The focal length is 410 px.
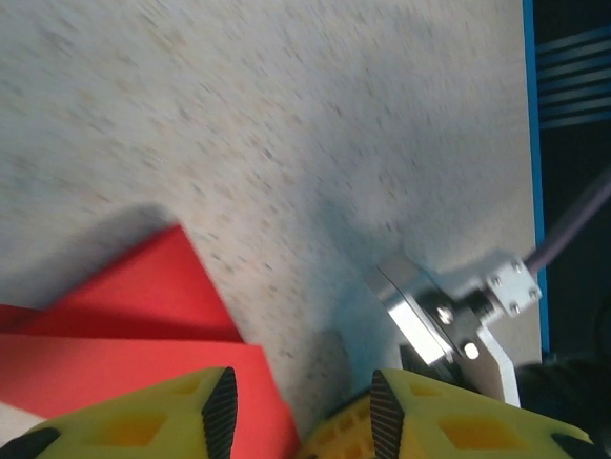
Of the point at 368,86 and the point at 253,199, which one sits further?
the point at 368,86

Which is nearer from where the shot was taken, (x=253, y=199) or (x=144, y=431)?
(x=144, y=431)

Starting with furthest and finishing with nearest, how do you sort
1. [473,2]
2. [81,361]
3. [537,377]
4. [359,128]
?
[473,2]
[359,128]
[537,377]
[81,361]

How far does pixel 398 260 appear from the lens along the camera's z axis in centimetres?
19.0

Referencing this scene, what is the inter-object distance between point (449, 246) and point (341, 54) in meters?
0.19

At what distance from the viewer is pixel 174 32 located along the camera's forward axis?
154 millimetres

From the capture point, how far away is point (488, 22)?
1.402ft

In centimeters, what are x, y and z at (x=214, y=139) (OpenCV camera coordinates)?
(-3.7, -3.7, 16.7)

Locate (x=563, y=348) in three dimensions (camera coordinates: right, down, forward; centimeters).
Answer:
(40.2, 18.6, 63.7)

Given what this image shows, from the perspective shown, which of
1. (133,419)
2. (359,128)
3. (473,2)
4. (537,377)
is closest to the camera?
(133,419)

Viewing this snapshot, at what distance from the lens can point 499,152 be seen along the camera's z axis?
450 mm

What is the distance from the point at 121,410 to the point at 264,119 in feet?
0.48

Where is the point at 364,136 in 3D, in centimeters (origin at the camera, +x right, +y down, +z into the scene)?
(3.6, -5.7, 25.1)

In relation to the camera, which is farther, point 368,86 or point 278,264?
point 368,86

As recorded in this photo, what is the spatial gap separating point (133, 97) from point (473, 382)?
0.19 meters

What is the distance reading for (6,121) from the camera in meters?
0.11

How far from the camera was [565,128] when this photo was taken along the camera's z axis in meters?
0.59

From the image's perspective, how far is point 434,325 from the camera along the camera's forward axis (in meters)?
0.17

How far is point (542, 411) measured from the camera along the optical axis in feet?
0.59

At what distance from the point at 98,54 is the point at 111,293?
78 millimetres

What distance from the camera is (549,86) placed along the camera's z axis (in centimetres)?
59.7

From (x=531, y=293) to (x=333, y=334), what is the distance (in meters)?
0.10

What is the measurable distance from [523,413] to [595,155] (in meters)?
0.65
